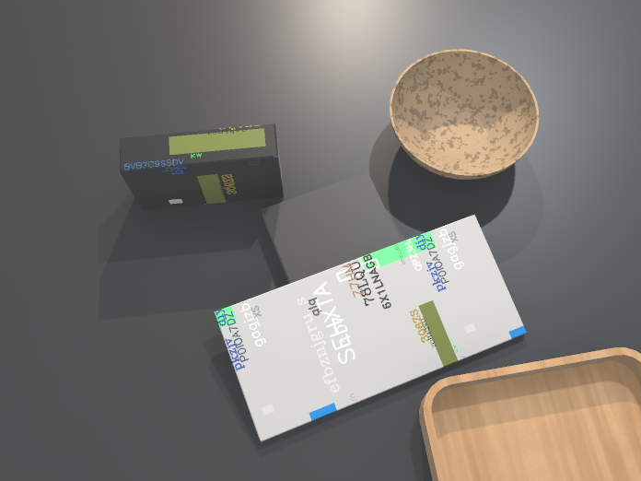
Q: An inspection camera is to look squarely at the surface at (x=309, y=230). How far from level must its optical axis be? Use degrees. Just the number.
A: 90
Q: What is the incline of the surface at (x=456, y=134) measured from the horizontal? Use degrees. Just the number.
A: 0
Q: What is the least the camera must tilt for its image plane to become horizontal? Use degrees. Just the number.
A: 23
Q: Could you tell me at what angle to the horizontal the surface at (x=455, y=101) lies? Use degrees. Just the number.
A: 38
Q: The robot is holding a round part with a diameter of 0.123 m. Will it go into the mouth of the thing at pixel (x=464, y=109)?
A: no
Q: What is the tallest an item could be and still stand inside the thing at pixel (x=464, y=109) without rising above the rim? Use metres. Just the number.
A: 0.030
